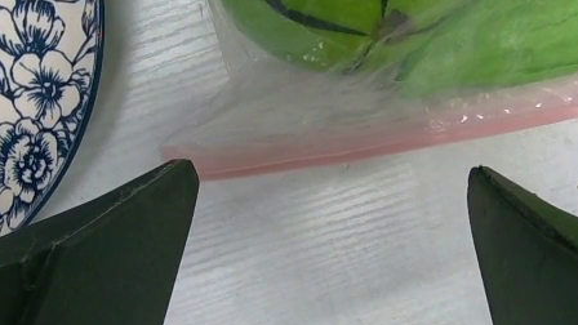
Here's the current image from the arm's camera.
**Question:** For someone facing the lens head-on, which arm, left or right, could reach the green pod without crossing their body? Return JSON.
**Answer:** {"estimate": "left"}

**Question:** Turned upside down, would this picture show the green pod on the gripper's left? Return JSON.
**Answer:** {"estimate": "yes"}

